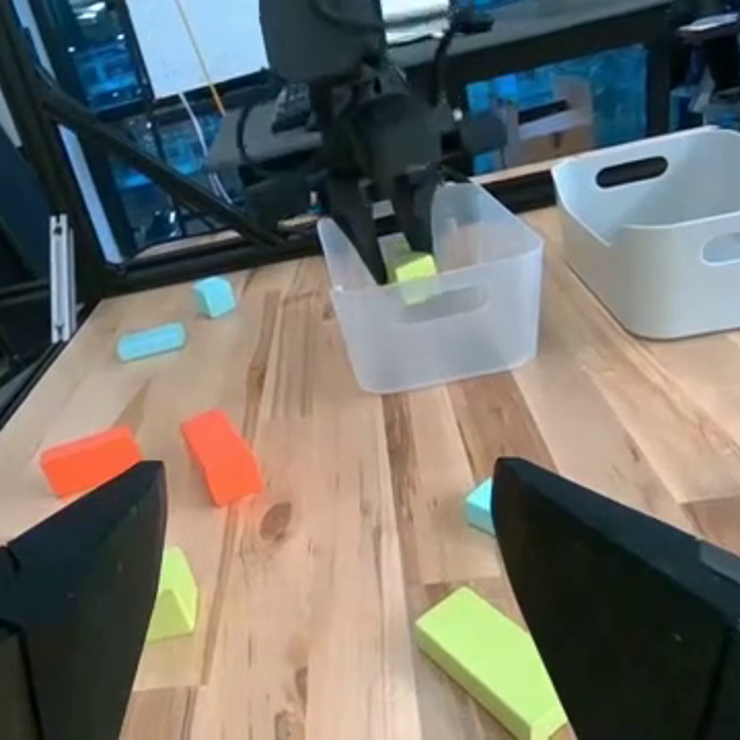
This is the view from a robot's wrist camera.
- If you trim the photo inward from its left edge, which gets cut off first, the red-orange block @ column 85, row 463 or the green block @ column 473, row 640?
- the red-orange block
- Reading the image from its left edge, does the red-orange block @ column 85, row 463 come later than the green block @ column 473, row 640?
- no
